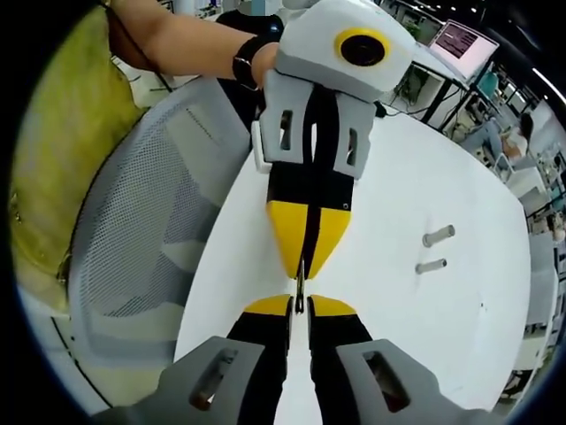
Would you say pixel (402, 269) lies more than 140 mm from where the camera is? Answer yes or no.
yes
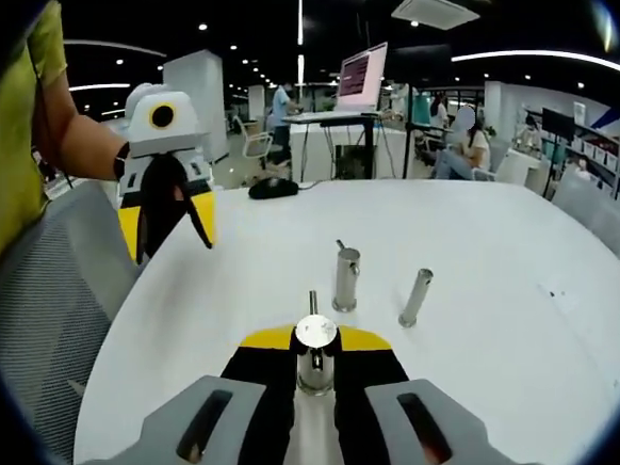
Would you say pixel (169, 375) lies more than 280 mm from where the camera is? Answer yes or no.
no
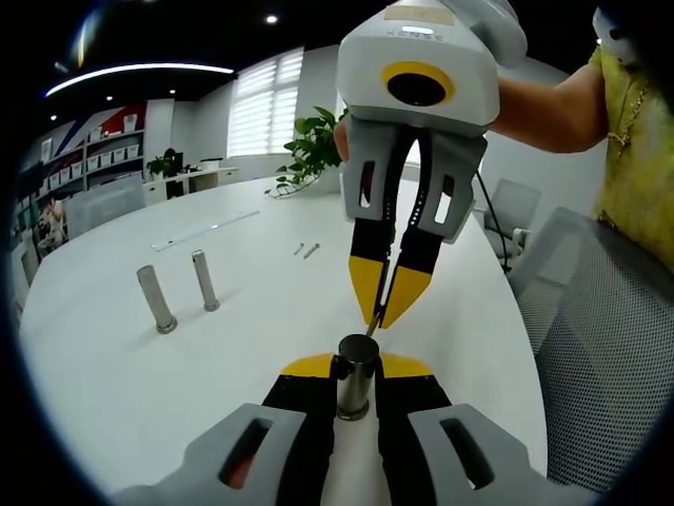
Would you say pixel (262, 356) lies more than 90 mm from where the camera is? Answer yes or no.
yes
